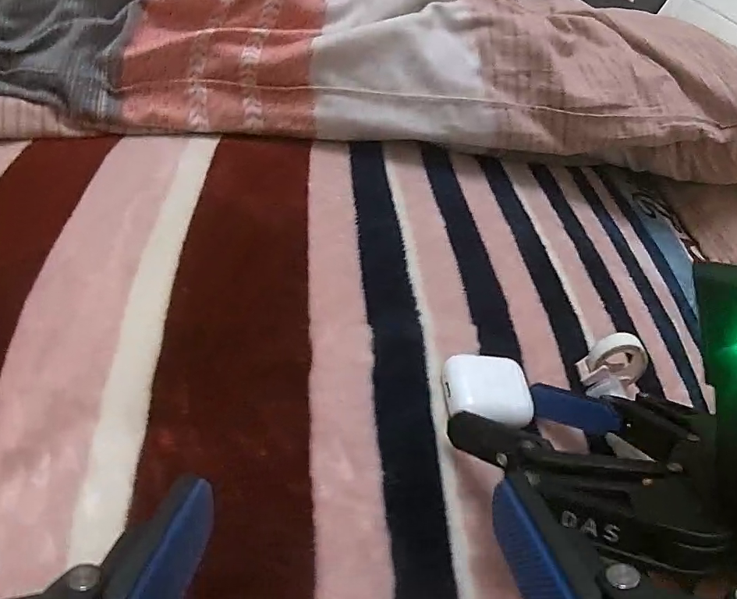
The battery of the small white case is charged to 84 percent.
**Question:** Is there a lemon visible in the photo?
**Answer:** No, there is no lemon visible in the photo.

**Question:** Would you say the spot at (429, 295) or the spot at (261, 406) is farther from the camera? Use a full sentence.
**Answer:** Of the spot at (429, 295) and the spot at (261, 406), the more remote from the camera is the spot at (429, 295).

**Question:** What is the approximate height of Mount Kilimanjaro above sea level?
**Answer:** Mount Kilimanjaro rises to approximately 5,895 metres above sea level.

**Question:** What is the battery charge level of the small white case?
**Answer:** The battery of the small white case is charged to 84 percent.

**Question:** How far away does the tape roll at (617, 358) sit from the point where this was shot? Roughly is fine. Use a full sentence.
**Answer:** The photo places the tape roll at (617, 358) at a depth of 28 cm.

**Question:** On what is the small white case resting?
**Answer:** A striped blanket

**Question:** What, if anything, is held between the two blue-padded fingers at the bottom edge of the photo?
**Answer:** Nothing

